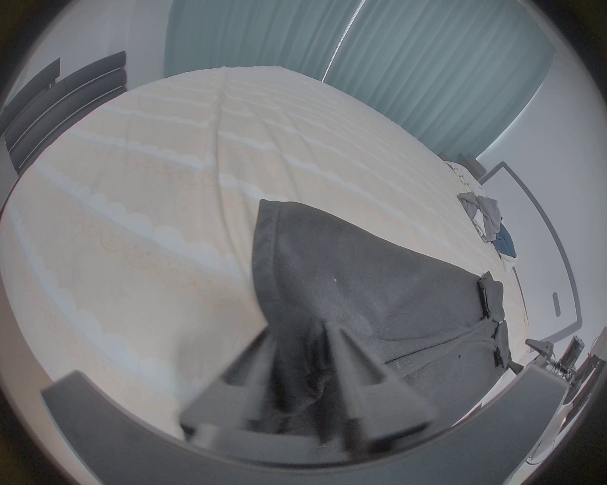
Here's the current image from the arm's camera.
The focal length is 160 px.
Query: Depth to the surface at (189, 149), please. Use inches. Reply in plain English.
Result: Measured from the camera, the surface at (189, 149) is 5.2 in away.
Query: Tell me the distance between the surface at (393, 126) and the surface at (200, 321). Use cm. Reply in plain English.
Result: The surface at (393, 126) and the surface at (200, 321) sit about 111.6 cm from each other.
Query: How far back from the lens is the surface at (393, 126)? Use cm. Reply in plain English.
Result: The camera is separated from the surface at (393, 126) by 72.6 cm.
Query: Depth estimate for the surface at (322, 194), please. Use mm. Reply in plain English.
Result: In camera coordinates, the surface at (322, 194) has a depth of 165 mm.
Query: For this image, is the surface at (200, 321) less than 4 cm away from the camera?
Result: no
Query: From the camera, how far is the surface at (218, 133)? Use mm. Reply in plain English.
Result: Looking through the camera, the surface at (218, 133) is about 159 mm away.
